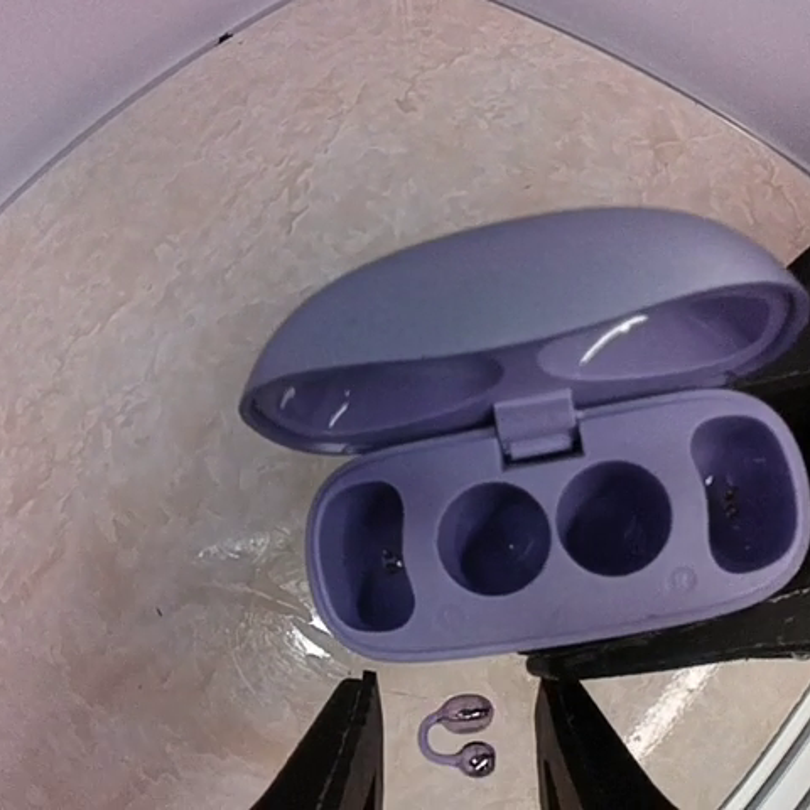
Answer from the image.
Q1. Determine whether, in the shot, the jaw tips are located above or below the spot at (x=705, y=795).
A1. above

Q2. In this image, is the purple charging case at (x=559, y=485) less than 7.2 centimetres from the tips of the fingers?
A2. yes

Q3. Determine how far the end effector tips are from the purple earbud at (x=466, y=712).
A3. approximately 206 millimetres

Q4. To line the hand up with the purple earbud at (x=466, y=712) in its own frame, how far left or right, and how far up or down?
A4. right: 7 millimetres, down: 170 millimetres

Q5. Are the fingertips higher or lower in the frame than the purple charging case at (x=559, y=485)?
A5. lower

